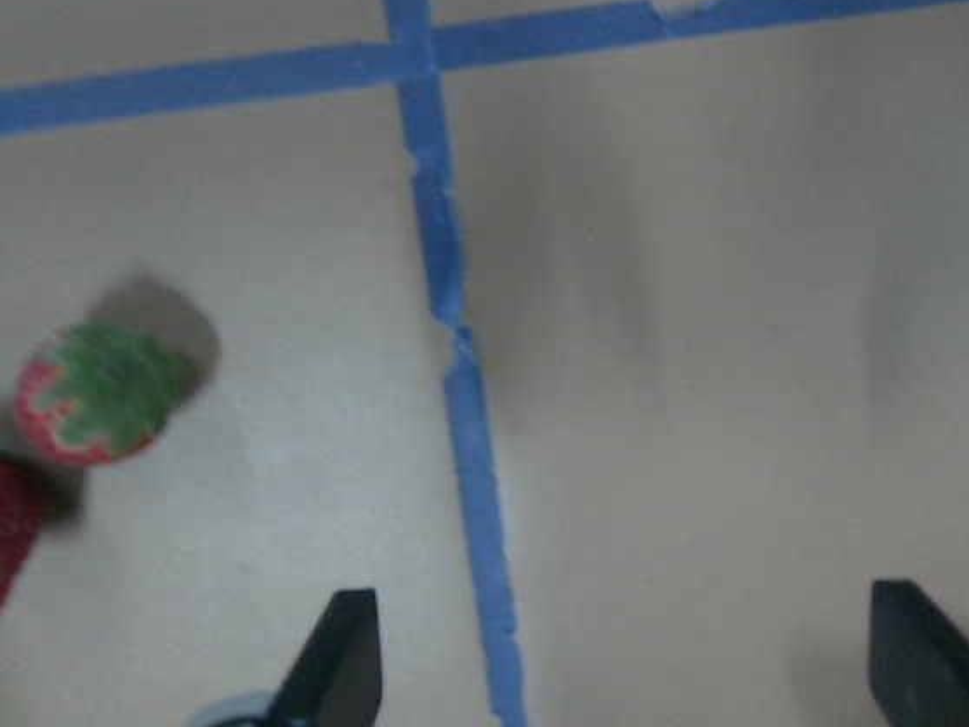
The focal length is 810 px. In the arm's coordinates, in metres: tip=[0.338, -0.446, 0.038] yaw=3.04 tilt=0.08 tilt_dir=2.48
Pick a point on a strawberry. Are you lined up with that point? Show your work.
Strawberry: at (98, 392)
Spot straight below the gripper: (596, 515)
Gap right in the picture: about -0.105 m
Gap up in the picture: about 0.043 m
Picture right, in the arm's axes = (cos(yaw), sin(yaw)) = (cos(3.04), sin(3.04)) = (-0.995, 0.101)
Picture up, in the arm's axes = (-sin(yaw), cos(yaw)) = (-0.101, -0.995)
Move = gap right * picture right + gap up * picture up = -0.105 * (-0.995, 0.101) + 0.043 * (-0.101, -0.995) = (0.100, -0.053) m
New position = tip + move = (0.338, -0.446) + (0.100, -0.053) = (0.438, -0.499) m
Distance to move = sqrt(0.100^2 + (-0.053)^2) = 0.113 m
Lined up (within 0.02 m)? 0.113 >= 0.02, so no
